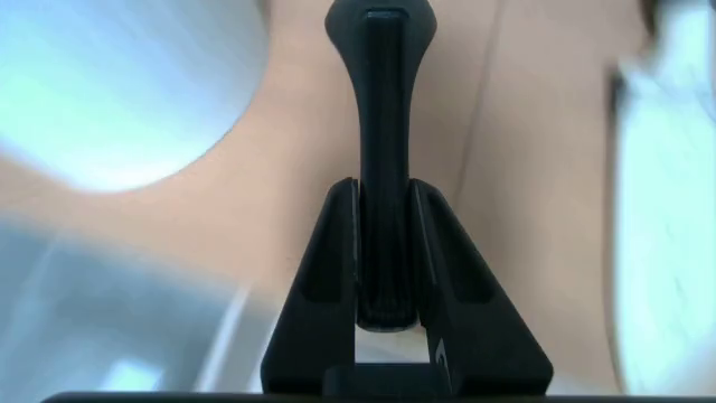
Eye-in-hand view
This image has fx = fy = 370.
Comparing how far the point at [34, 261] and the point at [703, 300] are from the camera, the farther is the point at [34, 261].
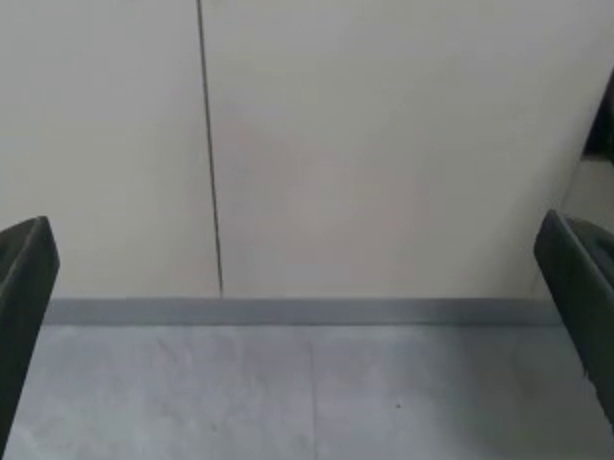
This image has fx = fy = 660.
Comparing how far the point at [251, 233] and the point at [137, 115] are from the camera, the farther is the point at [251, 233].
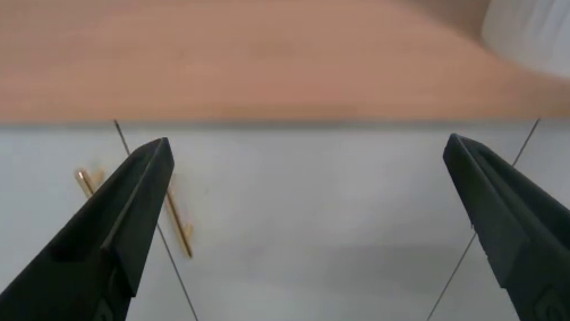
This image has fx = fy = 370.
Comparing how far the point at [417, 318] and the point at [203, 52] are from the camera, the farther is the point at [417, 318].
